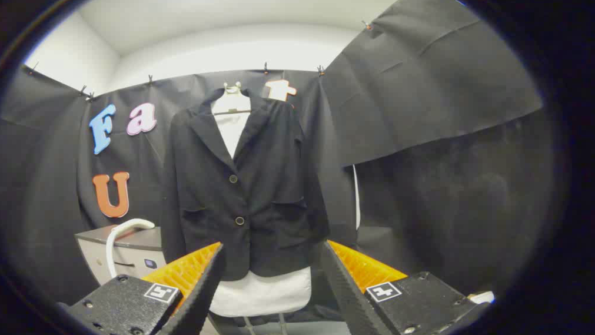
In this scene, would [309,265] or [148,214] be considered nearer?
[309,265]

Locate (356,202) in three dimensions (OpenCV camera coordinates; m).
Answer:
(0.361, 0.235, 1.085)

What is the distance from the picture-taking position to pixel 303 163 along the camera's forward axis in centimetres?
59.4

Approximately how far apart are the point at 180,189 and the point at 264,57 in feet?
3.928

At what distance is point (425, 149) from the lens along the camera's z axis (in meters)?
0.603

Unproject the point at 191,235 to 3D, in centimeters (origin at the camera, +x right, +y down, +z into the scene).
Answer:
(-26.5, 20.1, 39.8)

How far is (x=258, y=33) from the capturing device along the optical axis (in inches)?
45.50

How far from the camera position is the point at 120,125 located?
73.6 cm

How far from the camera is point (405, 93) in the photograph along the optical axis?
0.555 m

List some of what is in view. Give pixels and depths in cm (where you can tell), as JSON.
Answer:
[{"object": "white hose", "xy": [110, 249]}, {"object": "white mannequin torso", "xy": [262, 291], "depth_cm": 41.0}, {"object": "black jacket", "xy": [244, 191], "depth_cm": 47.7}]

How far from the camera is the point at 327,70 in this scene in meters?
1.092

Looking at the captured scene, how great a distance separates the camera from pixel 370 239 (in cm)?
96.5

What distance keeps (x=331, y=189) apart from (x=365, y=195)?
206 millimetres

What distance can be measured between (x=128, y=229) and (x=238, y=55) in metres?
1.371

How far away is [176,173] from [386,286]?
519 millimetres

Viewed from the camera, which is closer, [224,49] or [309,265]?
[309,265]

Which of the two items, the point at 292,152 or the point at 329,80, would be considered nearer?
the point at 292,152

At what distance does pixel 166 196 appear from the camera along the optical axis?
0.400 meters
